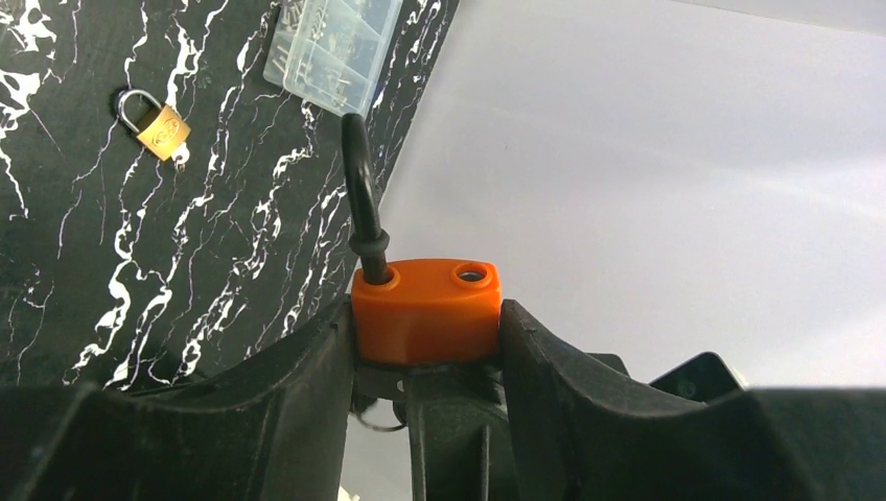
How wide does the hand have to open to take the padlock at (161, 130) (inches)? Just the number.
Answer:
1.2
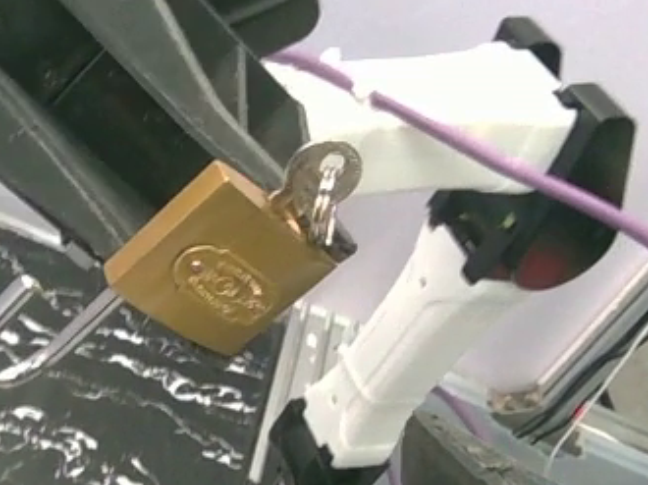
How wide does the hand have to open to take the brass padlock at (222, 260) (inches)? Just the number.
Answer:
1.2
